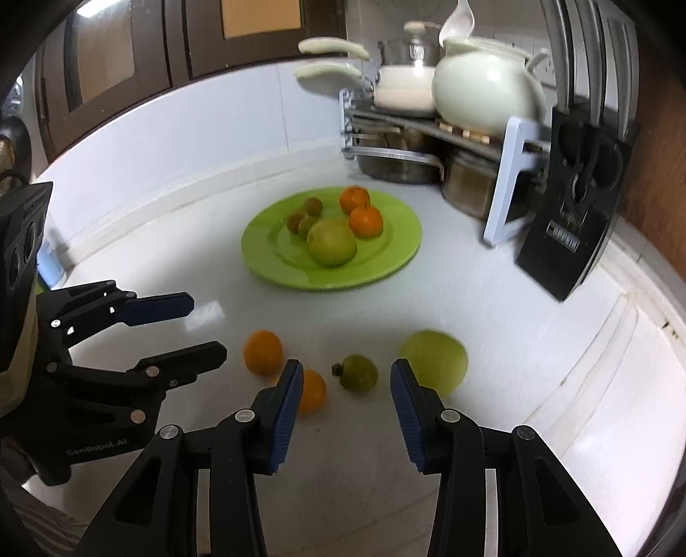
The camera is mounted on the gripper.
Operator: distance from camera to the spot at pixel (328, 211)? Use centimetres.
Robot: 36.5 centimeters
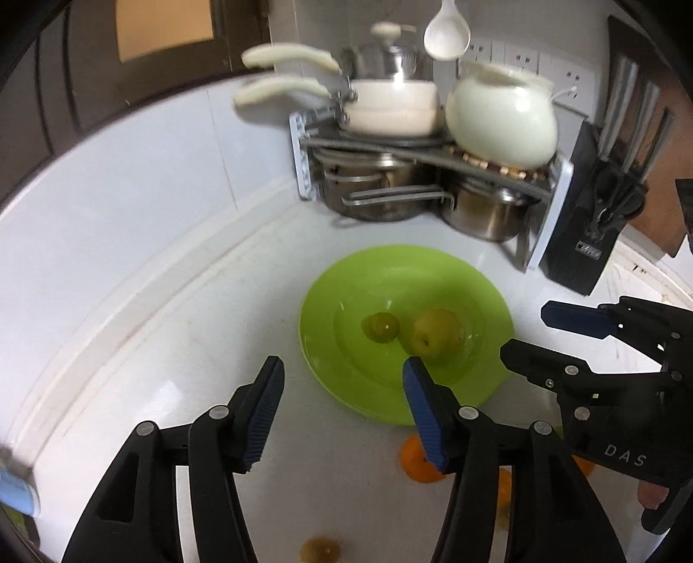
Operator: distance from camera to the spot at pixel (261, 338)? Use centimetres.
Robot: 26.9 centimeters
